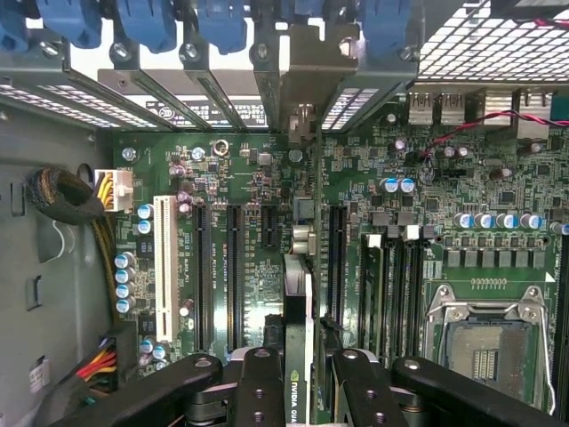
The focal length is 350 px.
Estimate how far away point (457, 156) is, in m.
0.200
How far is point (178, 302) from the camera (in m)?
0.214
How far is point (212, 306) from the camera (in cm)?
21.6
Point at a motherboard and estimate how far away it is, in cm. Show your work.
Position in the image: (429, 253)
Edges: (118, 274), (561, 266)
Apparent size = sqrt((561 - 118)^2 + (274 - 266)^2) = 443 px
Physical size: about 27.2 cm
Depth = focal length * physical size / apparent size = 350 * 27.2 / 443 = 21.5 cm
